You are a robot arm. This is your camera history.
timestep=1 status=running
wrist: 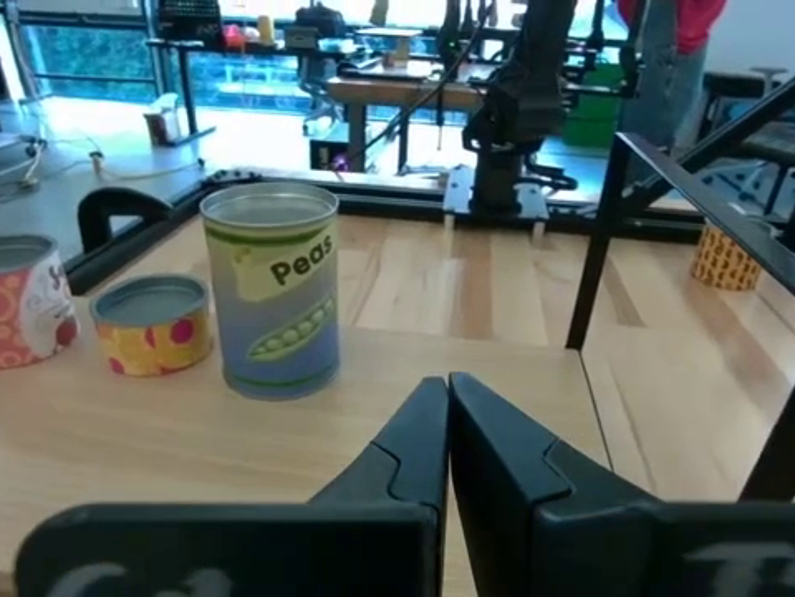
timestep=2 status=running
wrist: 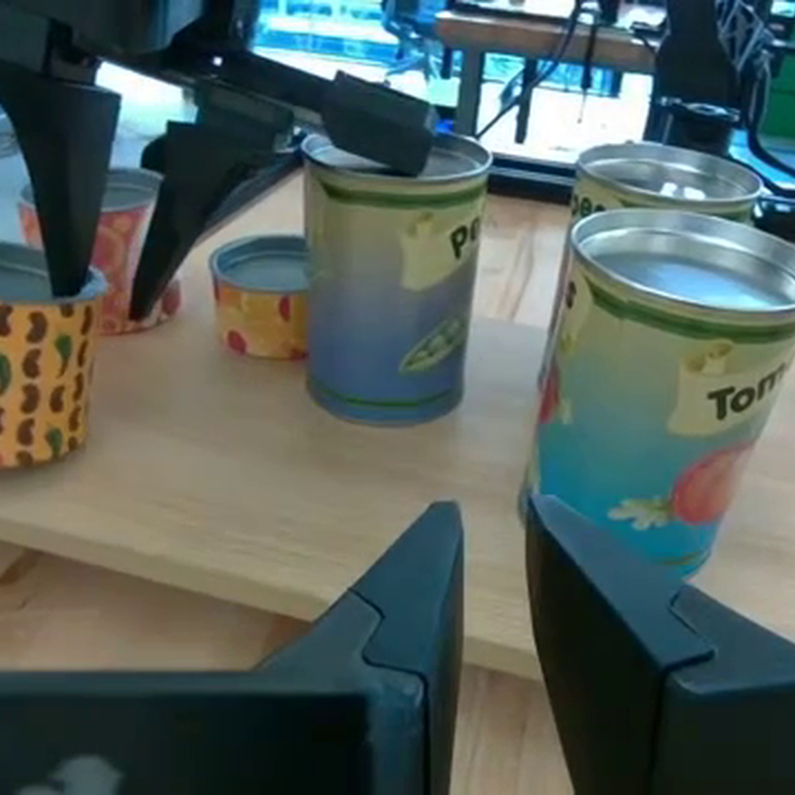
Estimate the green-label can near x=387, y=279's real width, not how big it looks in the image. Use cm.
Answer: 6.2 centimeters.
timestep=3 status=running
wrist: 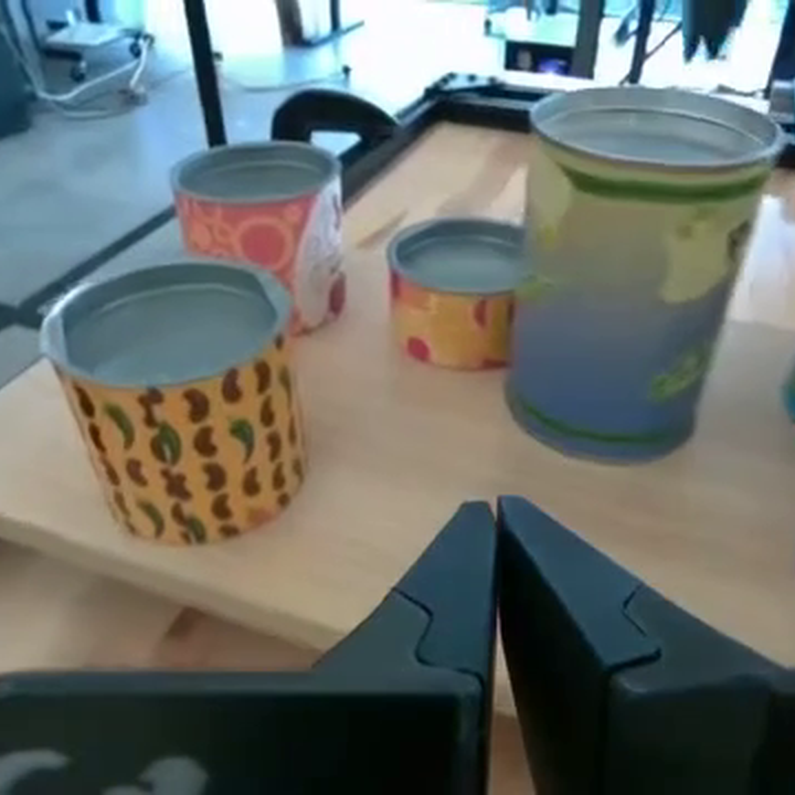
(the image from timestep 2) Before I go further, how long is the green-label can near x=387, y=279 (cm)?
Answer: 9.5 centimeters.
